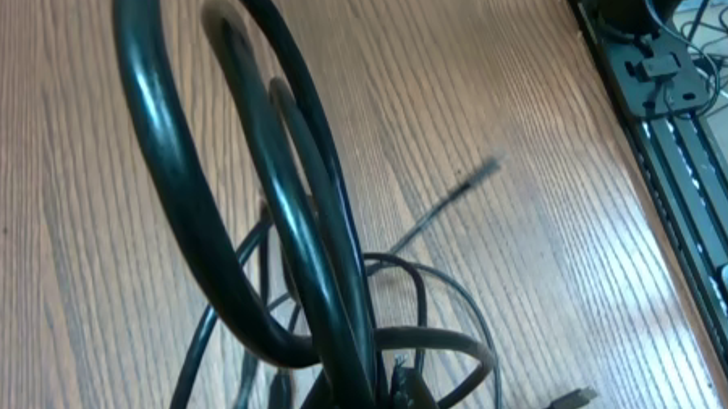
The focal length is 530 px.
I'd like the distance from the camera to the point at <423, 358>. In inches, please.
15.0
How far back from the lens is the point at <423, 52>? In inches, please.
18.6
How far away from the viewer does the point at <478, 126> sit? In inches, please.
17.5
Which is closer to the camera if you compare the point at <186, 356> and the point at <494, 54>?
point at <186, 356>
